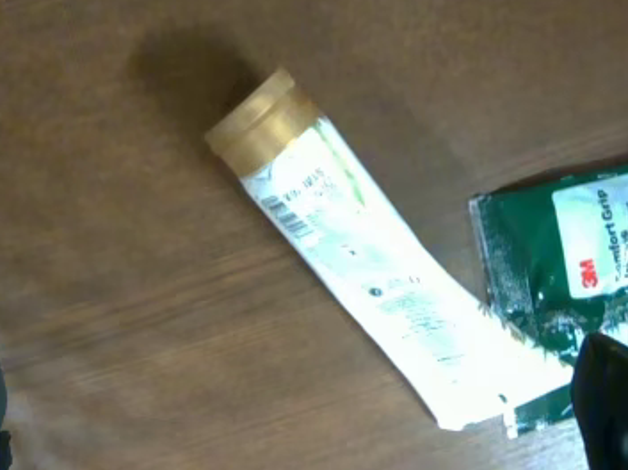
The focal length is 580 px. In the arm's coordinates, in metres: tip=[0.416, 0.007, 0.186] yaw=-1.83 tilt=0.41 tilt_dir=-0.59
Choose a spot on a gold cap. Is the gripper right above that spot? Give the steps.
Gold cap: at (273, 118)
Where the gripper would land: (235, 206)
Error right in the picture ≈ 0.013 m
Error up in the picture ≈ 0.043 m
Picture right, in the arm's axes = (cos(yaw), sin(yaw)) = (cos(-1.83), sin(-1.83)) = (-0.256, -0.967)
Picture up, in the arm's axes = (-sin(yaw), cos(yaw)) = (0.967, -0.256)
Move = error right × picture right + error up × picture up = 0.013 × (-0.256, -0.967) + 0.043 × (0.967, -0.256) = (0.038, -0.024) m
Target = tip + move = (0.416, 0.007) + (0.038, -0.024) = (0.454, -0.017) m
Distance to move = √(0.038² + (-0.024)²) = 0.045 m
Lined up (within 0.02 m)? 0.045 ≥ 0.02, so no
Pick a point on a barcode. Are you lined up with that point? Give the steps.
Barcode: at (292, 221)
Where the gripper would land: (235, 206)
Error right in the picture ≈ 0.023 m
Error up in the picture ≈ -0.002 m
Picture right, in the arm's axes = (cos(yaw), sin(yaw)) = (cos(-1.83), sin(-1.83)) = (-0.256, -0.967)
Picture up, in the arm's axes = (-sin(yaw), cos(yaw)) = (0.967, -0.256)
Move = error right × picture right + error up × picture up = 0.023 × (-0.256, -0.967) + (-0.002) × (0.967, -0.256) = (-0.008, -0.022) m
Target = tip + move = (0.416, 0.007) + (-0.008, -0.022) = (0.408, -0.015) m
Distance to move = √((-0.008)² + (-0.022)²) = 0.023 m
Lined up (within 0.02 m)? 0.023 ≥ 0.02, so no
